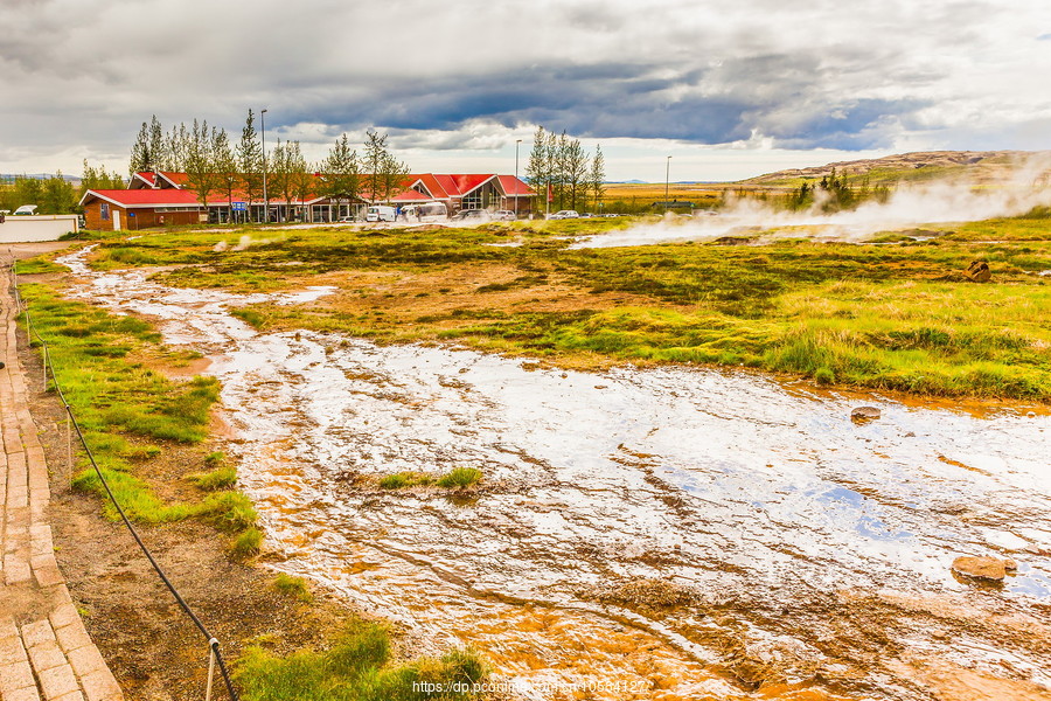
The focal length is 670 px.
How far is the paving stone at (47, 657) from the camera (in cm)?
543.4
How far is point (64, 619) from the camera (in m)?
5.994
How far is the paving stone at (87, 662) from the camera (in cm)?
542.6
